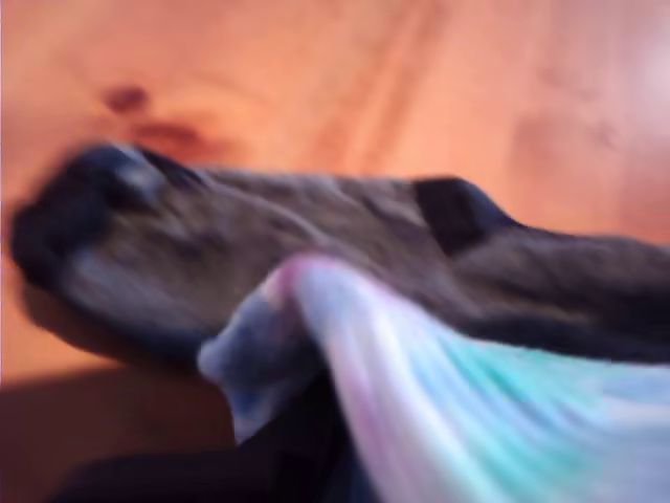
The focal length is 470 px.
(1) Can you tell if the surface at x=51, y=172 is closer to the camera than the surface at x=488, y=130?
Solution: Yes
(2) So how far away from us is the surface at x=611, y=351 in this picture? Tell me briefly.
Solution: Its depth is about 14.8 cm.
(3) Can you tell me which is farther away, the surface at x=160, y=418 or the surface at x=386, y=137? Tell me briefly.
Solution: The surface at x=386, y=137 is the more distant one.
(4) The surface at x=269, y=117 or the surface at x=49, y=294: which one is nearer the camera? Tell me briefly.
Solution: the surface at x=49, y=294
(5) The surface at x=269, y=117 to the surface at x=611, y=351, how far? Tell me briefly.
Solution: I get 15.0 cm.
